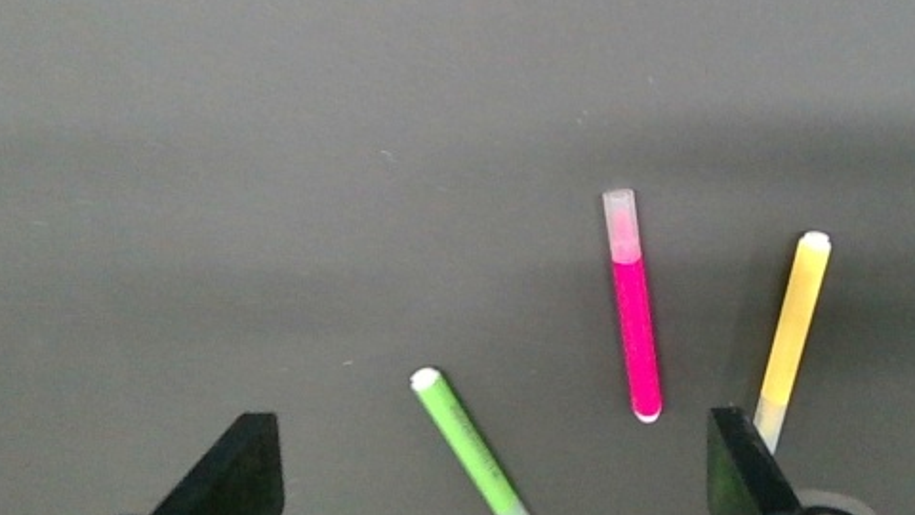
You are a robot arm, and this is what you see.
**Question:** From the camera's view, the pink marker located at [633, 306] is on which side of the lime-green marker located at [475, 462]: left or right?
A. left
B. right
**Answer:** B

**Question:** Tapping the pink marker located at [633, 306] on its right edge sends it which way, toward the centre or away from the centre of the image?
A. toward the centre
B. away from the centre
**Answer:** A

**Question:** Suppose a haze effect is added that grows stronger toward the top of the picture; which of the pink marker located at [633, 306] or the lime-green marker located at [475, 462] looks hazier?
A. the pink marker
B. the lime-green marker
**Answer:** A

